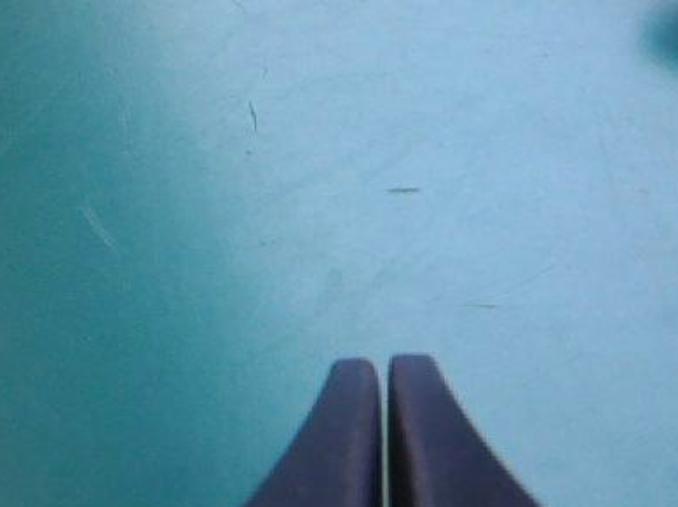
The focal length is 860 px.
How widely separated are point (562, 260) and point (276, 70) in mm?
107

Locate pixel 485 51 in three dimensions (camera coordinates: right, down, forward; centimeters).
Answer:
(4.7, -6.5, 27.2)

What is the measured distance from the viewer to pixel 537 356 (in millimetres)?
238

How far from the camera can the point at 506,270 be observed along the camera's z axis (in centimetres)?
24.7

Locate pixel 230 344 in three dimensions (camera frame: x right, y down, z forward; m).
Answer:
(-0.030, 0.025, 0.244)

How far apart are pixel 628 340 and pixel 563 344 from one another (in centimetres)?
1.8

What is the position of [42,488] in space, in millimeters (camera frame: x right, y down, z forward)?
(-76, 60, 233)

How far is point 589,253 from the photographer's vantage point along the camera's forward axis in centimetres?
24.8

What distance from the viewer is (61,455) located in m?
0.235

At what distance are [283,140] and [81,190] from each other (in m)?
0.062

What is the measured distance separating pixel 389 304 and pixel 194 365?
5.6 cm

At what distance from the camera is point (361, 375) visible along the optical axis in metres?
0.110

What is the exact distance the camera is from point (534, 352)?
23.9cm

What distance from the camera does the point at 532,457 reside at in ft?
0.752

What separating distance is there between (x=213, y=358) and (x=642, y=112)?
5.85 inches

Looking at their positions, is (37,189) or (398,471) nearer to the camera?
(398,471)

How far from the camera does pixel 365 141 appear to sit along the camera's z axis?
0.863 ft

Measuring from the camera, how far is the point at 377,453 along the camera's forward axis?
0.096 meters

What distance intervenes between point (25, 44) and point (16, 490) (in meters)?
0.137

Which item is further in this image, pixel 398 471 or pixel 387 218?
pixel 387 218
